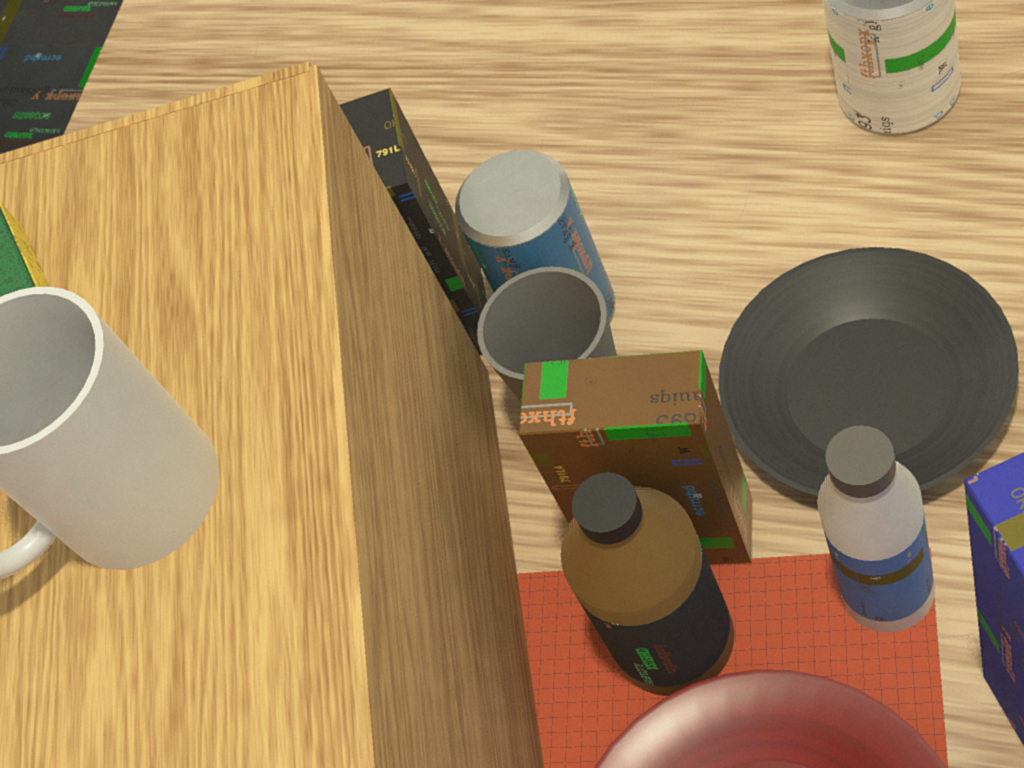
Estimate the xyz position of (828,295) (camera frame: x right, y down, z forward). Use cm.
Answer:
(18.2, -5.1, 94.7)

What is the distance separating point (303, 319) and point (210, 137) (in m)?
0.123

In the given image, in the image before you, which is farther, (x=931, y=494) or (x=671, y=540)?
(x=931, y=494)

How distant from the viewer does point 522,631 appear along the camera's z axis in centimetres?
89.7

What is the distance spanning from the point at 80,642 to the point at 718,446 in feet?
1.061

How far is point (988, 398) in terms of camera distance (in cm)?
88.2

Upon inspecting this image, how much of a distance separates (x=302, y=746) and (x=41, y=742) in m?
0.107

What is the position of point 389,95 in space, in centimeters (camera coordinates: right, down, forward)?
(-6.7, -15.8, 89.9)

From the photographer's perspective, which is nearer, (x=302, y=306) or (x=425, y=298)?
(x=302, y=306)

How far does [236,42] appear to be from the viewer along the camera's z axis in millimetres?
1211

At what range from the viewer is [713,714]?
83.6cm

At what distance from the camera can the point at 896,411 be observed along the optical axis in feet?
2.977

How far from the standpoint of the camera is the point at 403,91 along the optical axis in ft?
3.737

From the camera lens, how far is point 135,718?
0.616 m

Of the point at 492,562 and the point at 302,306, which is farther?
the point at 492,562

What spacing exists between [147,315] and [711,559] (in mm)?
340

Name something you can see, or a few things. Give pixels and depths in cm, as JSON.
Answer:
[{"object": "bottle", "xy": [646, 584], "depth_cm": 76.1}, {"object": "can", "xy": [527, 220], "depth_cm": 89.4}]

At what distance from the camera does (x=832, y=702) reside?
32.27 inches
